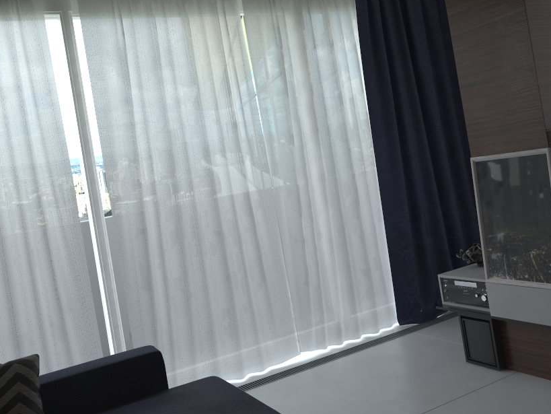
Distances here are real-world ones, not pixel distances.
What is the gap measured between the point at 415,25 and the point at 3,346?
373 cm

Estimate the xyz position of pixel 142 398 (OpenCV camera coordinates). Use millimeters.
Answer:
(-664, 948, 3012)

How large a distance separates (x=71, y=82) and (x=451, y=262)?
3.13 meters

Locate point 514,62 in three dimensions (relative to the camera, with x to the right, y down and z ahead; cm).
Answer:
(121, -73, 301)

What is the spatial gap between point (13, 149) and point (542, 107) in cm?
285

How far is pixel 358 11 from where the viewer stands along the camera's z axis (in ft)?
14.7

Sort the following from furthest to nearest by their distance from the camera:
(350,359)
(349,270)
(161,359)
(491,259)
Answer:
(349,270)
(350,359)
(491,259)
(161,359)

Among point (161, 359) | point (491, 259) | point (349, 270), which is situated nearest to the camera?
point (161, 359)

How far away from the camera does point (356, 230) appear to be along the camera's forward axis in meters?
4.42

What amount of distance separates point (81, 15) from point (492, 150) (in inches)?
99.2

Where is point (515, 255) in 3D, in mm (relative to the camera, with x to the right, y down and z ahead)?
(1268, 254, 3189)

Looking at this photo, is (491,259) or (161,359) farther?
(491,259)

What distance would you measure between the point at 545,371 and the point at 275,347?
5.46 feet

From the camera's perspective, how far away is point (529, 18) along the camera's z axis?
2.90 metres

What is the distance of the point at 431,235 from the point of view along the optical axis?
477 cm

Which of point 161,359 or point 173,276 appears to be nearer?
point 161,359

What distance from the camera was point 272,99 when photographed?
4174 mm

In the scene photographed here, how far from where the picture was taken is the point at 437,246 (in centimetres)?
478

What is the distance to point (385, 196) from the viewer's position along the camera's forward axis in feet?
14.9

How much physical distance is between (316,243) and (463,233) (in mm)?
1440

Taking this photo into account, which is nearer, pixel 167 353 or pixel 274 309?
pixel 167 353

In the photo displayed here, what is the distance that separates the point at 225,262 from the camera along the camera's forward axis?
388 cm

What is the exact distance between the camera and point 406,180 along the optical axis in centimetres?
470
